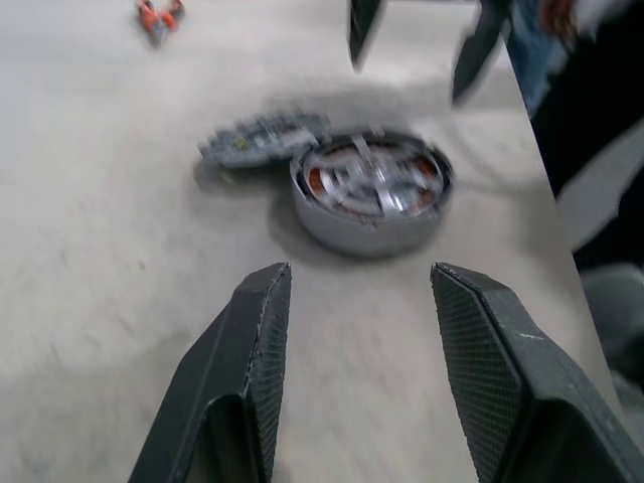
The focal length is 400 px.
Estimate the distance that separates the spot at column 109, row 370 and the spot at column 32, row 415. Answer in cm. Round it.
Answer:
Roughly 3 cm.
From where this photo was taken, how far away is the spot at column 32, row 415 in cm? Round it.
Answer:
Roughly 15 cm.
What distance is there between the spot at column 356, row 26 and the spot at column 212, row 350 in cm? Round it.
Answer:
Roughly 22 cm.
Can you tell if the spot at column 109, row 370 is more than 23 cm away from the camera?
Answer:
No.
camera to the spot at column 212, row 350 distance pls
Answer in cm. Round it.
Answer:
Roughly 7 cm.
